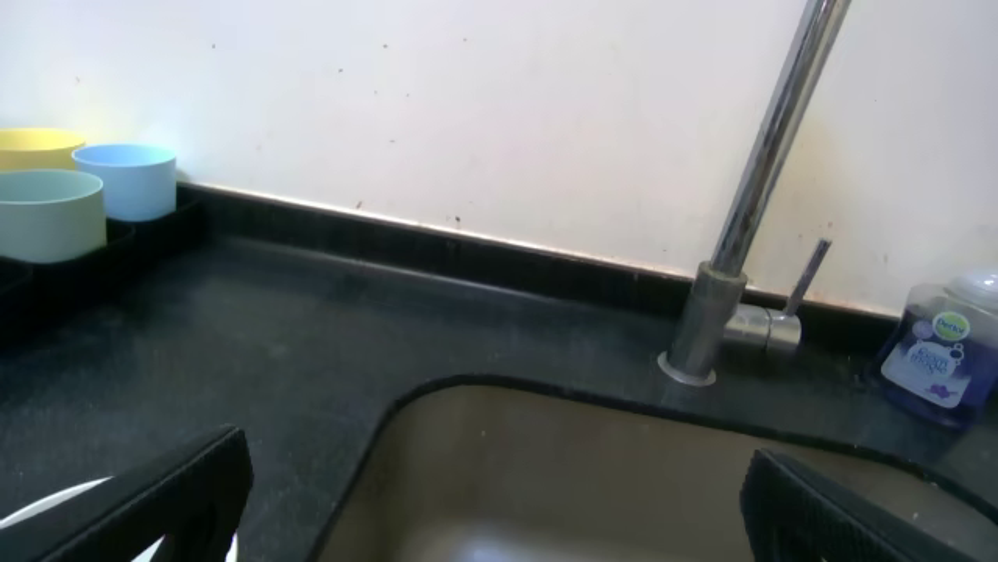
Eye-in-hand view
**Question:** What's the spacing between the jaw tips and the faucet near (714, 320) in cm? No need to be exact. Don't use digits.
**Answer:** Thirty-four centimetres.

